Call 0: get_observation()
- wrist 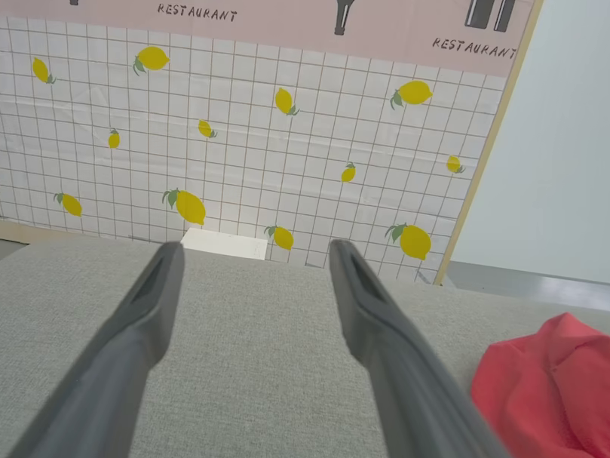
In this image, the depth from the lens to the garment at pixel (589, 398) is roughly 9.8 inches.
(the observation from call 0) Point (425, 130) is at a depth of 34.7 inches.
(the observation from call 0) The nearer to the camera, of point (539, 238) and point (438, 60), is point (438, 60).
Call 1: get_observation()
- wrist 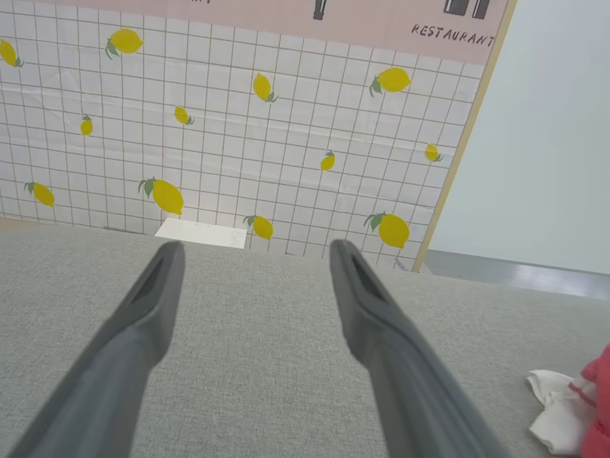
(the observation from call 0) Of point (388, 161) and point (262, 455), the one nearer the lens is point (262, 455).
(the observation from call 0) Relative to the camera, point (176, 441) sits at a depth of 8.7 inches.
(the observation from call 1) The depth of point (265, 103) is 32.5 inches.
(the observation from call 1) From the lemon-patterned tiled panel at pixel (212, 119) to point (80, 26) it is 13.6 inches.
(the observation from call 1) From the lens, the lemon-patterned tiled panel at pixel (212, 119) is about 32.6 inches away.
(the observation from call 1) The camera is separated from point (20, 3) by 26.6 inches.
